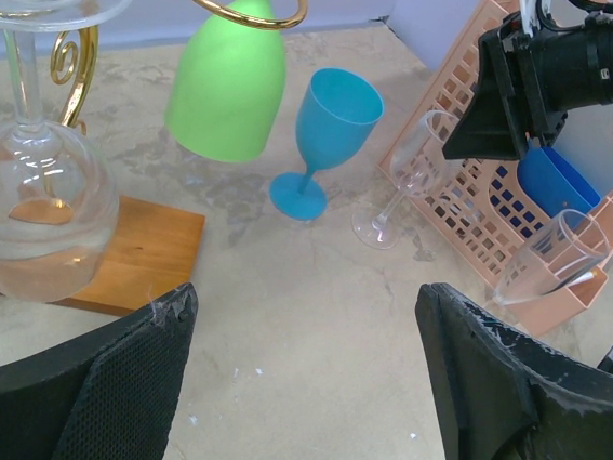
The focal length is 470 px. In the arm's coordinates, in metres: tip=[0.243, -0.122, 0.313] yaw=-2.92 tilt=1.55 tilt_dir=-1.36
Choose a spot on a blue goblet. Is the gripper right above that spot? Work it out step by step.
Blue goblet: pixel (323, 133)
Where the gripper would land: below the picture
Gap right in the picture ≈ 0.051 m
Gap up in the picture ≈ 0.285 m
Picture right, in the arm's axes = (cos(yaw), sin(yaw)) = (cos(-2.92), sin(-2.92)) = (-0.976, -0.220)
Picture up, in the arm's axes = (-sin(yaw), cos(yaw)) = (0.220, -0.976)
Move = gap right × picture right + gap up × picture up = 0.051 × (-0.976, -0.220) + 0.285 × (0.220, -0.976) = (0.013, -0.289) m
Target = tip + move = (0.243, -0.122) + (0.013, -0.289) = (0.256, -0.411) m
Distance to move = √(0.013² + (-0.289)²) = 0.289 m
Lined up (within 0.02 m)? 0.289 ≥ 0.02, so no
